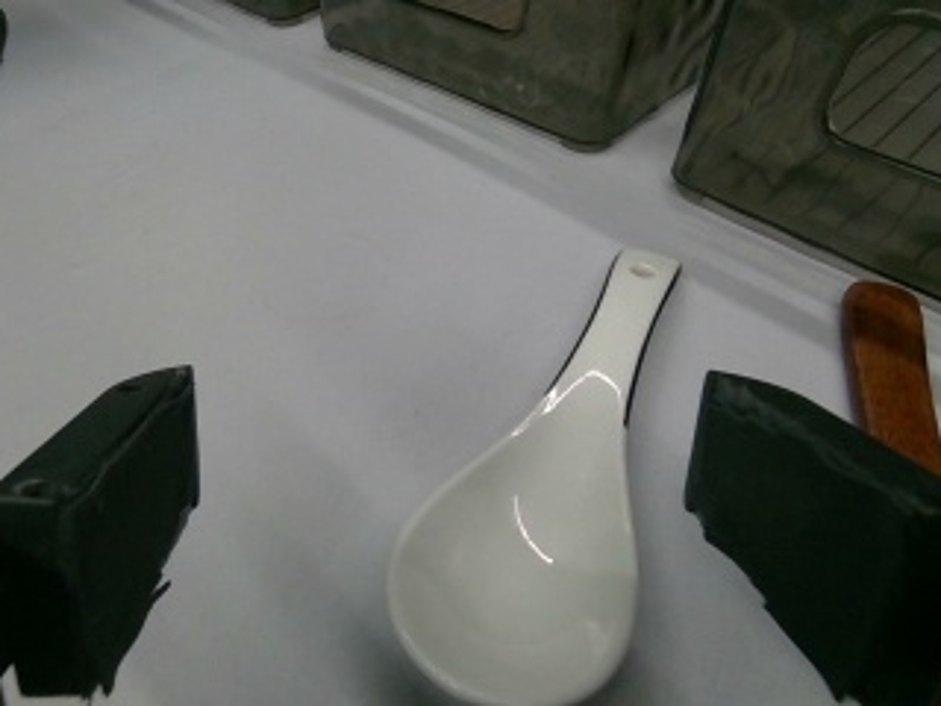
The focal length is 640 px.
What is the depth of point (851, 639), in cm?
6.5
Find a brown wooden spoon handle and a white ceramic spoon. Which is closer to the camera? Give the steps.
Brown wooden spoon handle: pixel (886, 366), depth ≈ 14.7 cm
White ceramic spoon: pixel (536, 560), depth ≈ 11.8 cm
Depths: 11.8 < 14.7
Answer: white ceramic spoon
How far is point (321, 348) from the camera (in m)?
0.17
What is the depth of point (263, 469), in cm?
14.9
